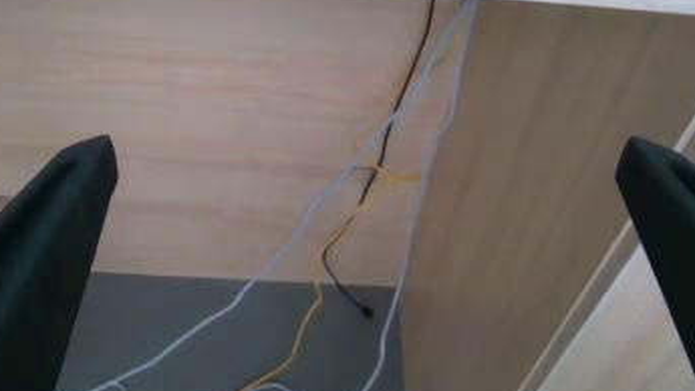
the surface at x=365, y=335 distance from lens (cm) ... 122.6
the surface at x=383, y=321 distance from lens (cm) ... 124.7
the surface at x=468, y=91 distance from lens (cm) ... 86.3
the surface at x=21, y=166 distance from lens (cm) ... 106.2
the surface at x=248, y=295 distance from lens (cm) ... 125.7
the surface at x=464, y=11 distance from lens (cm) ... 83.4
